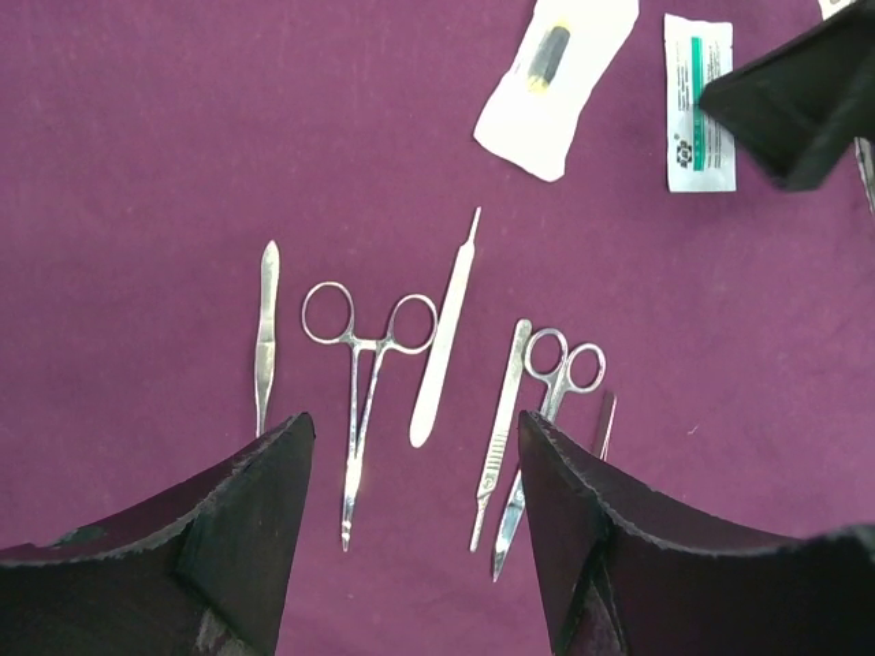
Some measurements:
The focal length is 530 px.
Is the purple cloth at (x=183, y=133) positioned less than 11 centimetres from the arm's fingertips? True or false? false
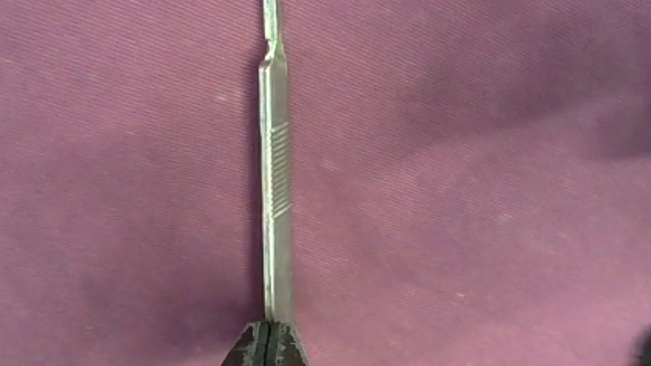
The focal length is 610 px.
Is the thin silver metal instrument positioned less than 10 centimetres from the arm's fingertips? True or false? true
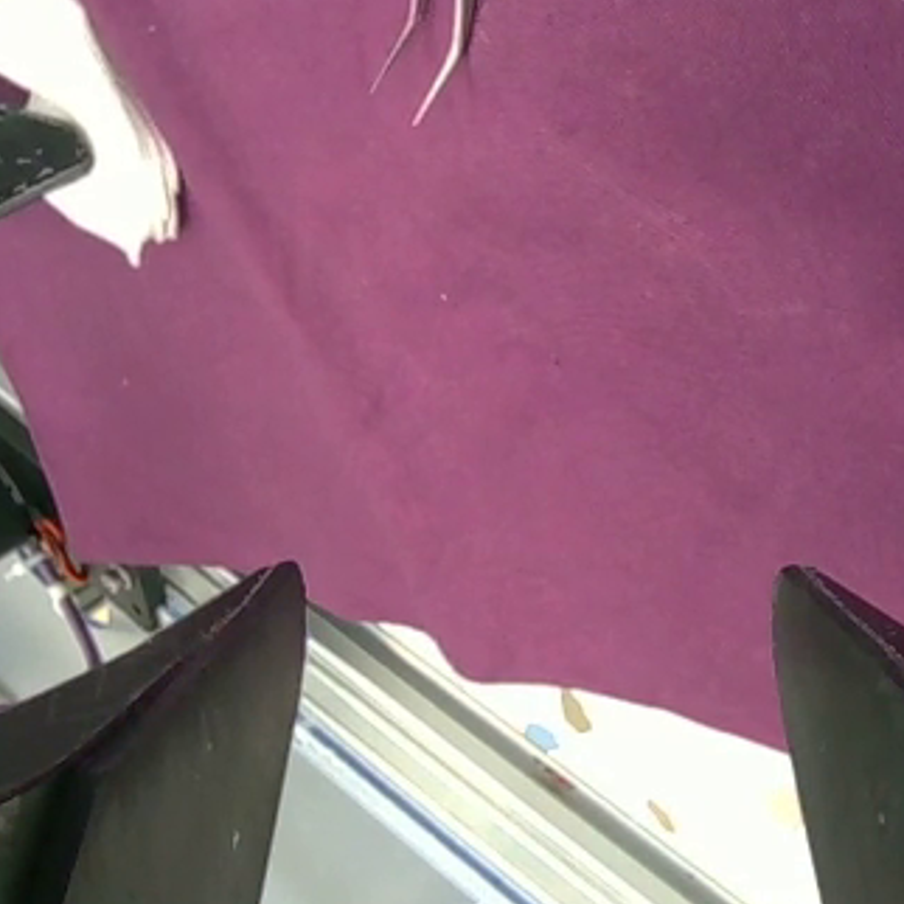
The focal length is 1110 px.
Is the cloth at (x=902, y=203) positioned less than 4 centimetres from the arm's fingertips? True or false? false
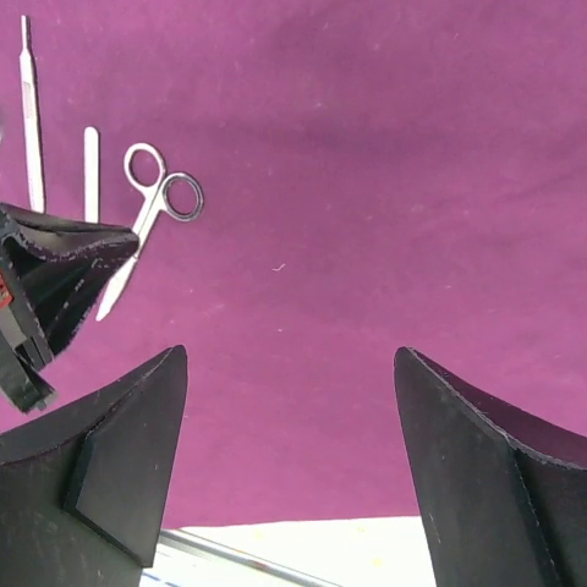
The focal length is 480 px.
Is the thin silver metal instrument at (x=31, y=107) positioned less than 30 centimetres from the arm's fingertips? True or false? true
